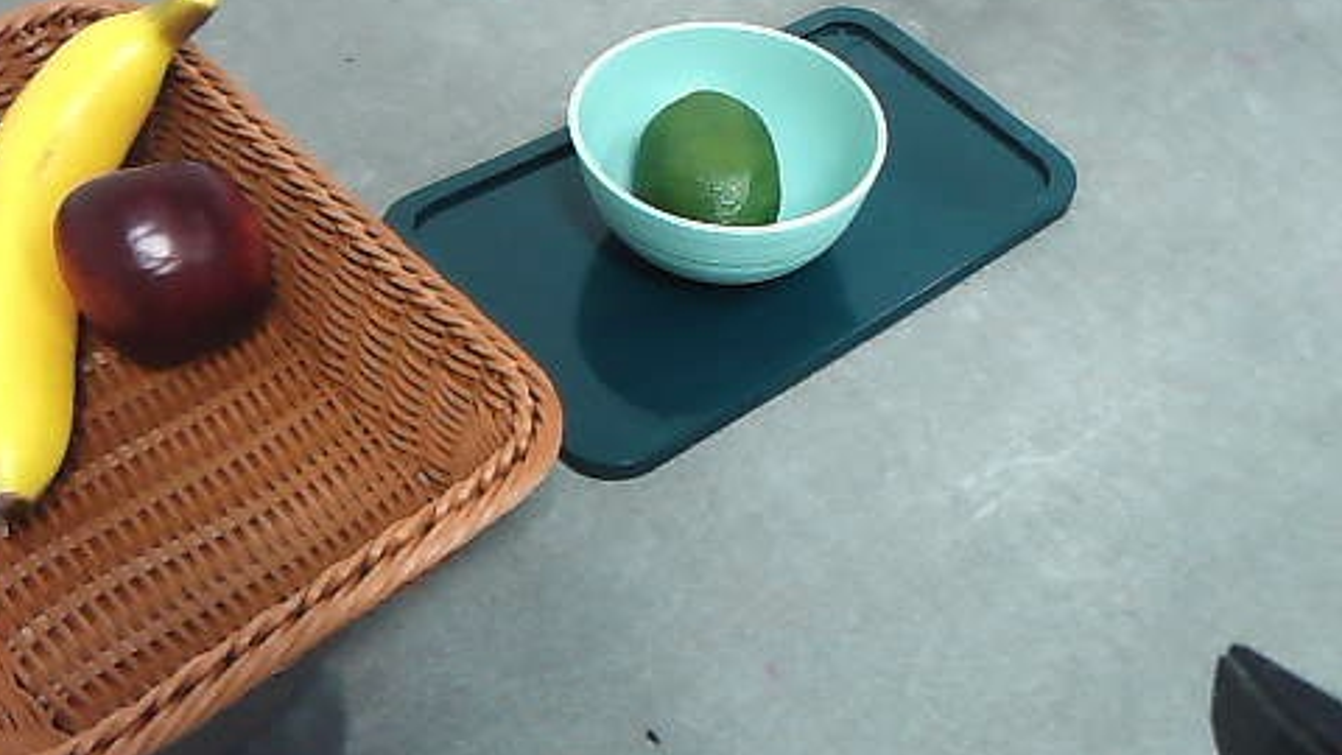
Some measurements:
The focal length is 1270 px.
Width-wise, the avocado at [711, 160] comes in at 5.5 cm.
